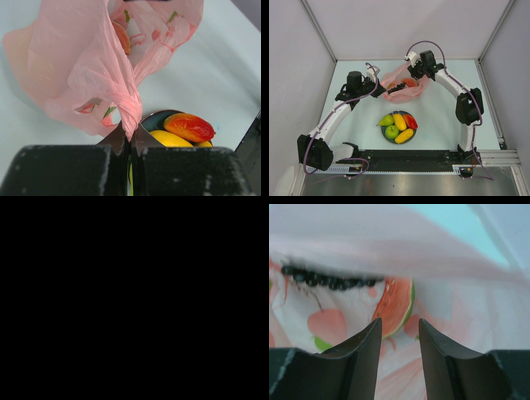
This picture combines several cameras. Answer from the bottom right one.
**Question:** Does the grapes at column 330, row 279 lie on the left-hand or right-hand side of the gripper? Reply in plain English.
**Answer:** Confirmed: left.

**Question:** If the hand keeps moving straight where it points, how far until the fingertips are level with the watermelon slice at column 398, row 306 in m? Reply in plain English.
**Answer:** The watermelon slice at column 398, row 306 is 0.089 m ahead.

**Question:** How much more forward travel do the fingers need to be level with the grapes at column 330, row 279 in m? Reply in plain English.
**Answer:** Something like 0.126 m.

